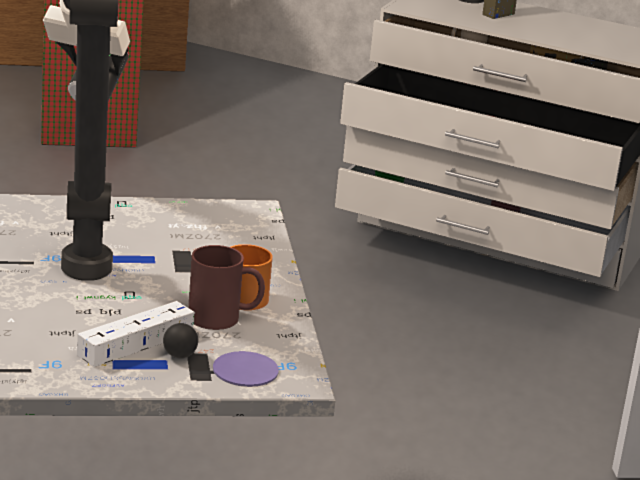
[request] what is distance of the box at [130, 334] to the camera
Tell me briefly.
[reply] I'd say 8.2 ft.
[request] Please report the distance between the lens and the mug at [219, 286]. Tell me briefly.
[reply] 8.4 ft, roughly.
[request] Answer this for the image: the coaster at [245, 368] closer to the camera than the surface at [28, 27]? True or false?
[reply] True.
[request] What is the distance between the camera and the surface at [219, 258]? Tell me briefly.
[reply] Its depth is about 8.6 ft.
